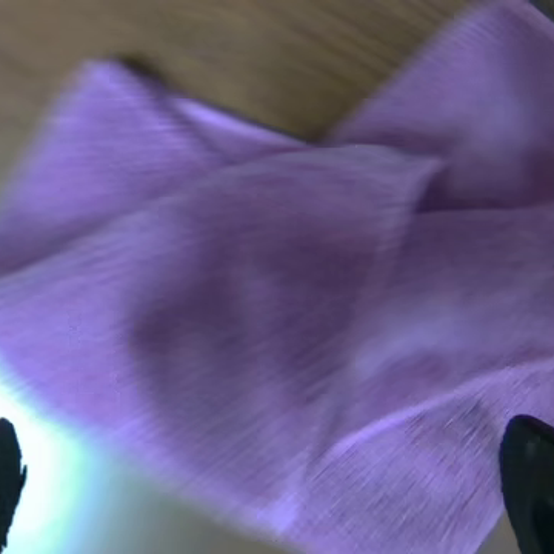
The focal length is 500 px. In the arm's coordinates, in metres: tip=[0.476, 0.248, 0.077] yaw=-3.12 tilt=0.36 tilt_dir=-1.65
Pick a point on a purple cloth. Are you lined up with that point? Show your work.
Purple cloth: pixel (290, 307)
Going straight down, the gripper lands at: (244, 364)
Offset right in the image ≈ 0.015 m
Offset up in the image ≈ 0.019 m
Image right, in the arm's axes = (cos(yaw), sin(yaw)) = (cos(-3.12), sin(-3.12)) = (-1.000, -0.022)
Image up, in the arm's axes = (-sin(yaw), cos(yaw)) = (0.022, -1.000)
Move = offset right × image right + offset up × image up = 0.015 × (-1.000, -0.022) + 0.019 × (0.022, -1.000) = (-0.015, -0.019) m
Target = tip + move = (0.476, 0.248) + (-0.015, -0.019) = (0.461, 0.229) m
Distance to move = √((-0.015)² + (-0.019)²) = 0.024 m
Lined up (within 0.02 m)? 0.024 ≥ 0.02, so no
